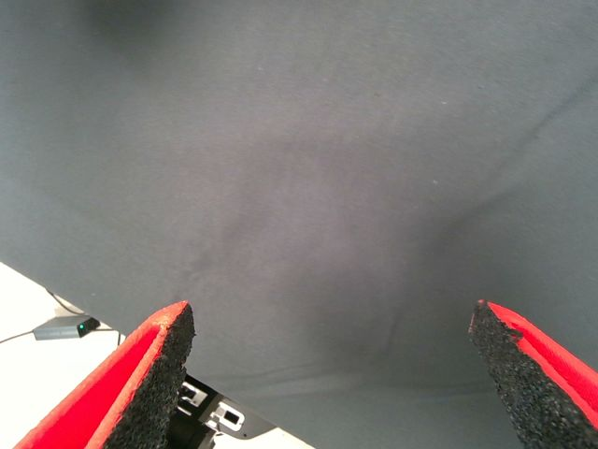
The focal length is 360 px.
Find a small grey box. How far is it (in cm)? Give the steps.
Position in the image: (64, 328)
Opposite edges: (65, 316), (68, 339)
Size in pixels = √((68 − 65)² + (339 − 316)²) = 23 px
True size ≈ 8.9 cm
Depth = focal length × true size ÷ size in pixels = 360 × 8.9 ÷ 23 = 139.3 cm
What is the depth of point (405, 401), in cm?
19.6
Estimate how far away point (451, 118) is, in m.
0.16
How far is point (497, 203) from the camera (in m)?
0.17
